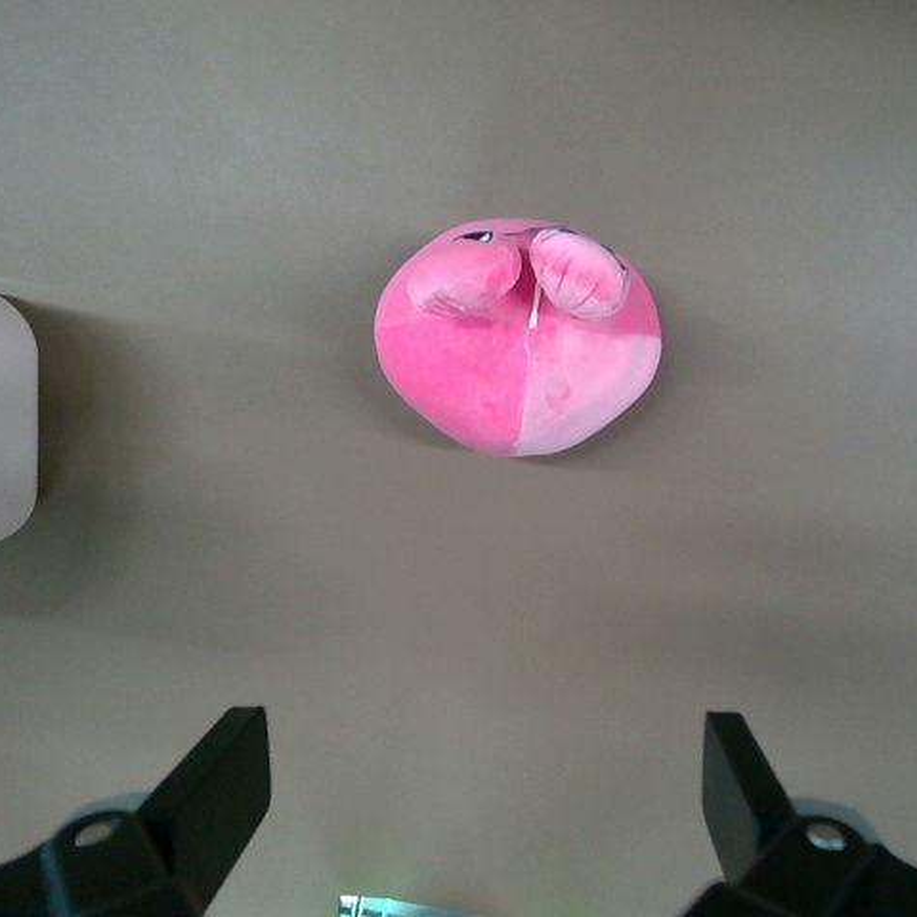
Operator: Vertical offset of the toy located at (x=520, y=342) w.r.t. gripper axis, tool frame. I need it in millimeters. Number only. Positive means up.
Robot: +96
Operator: Give me the depth of the toy located at (x=520, y=342). I need it in millimeters. Number only.
Robot: 415
